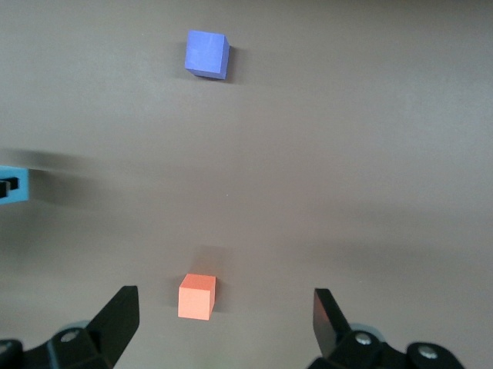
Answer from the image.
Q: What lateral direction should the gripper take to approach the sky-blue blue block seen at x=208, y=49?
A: left
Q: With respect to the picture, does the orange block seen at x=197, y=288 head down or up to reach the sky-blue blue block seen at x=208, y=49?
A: up
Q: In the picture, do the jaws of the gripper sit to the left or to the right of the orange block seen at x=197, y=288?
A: right
